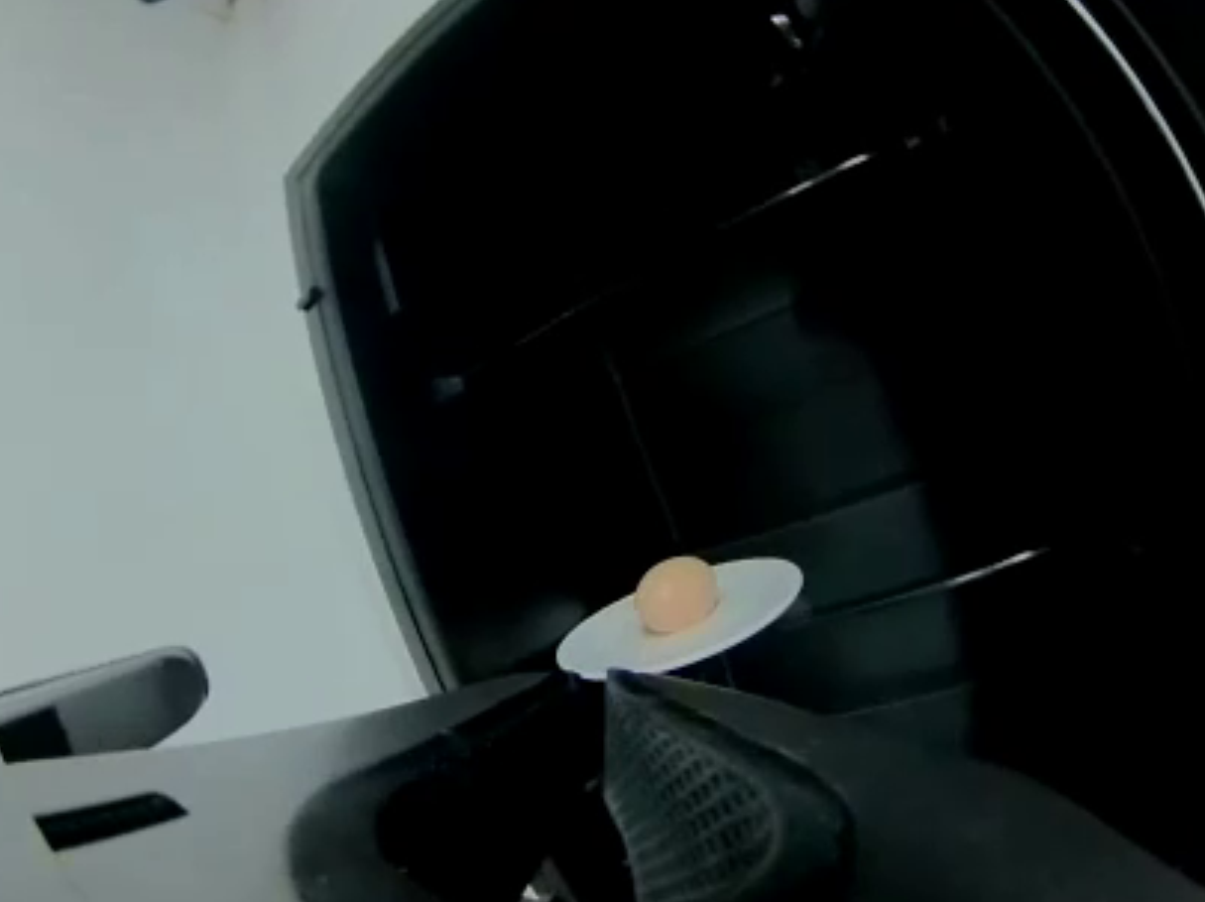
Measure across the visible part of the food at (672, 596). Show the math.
Actual span ≈ 4.9 cm
Endpoints: (637, 610), (715, 581)
Span in the image = √((715 − 637)² + (610 − 581)²) = 83 px
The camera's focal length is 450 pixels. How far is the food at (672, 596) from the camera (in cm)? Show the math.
Depth = focal length × actual span / span in the image = 450 × 4.9 / 83 = 26.6 cm
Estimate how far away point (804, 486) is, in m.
0.40
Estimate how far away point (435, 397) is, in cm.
28.2
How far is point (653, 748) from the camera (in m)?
0.08
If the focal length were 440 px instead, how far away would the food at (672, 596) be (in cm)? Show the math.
Depth = focal length × actual span / span in the image = 440 × 4.9 / 83 = 26.0 cm
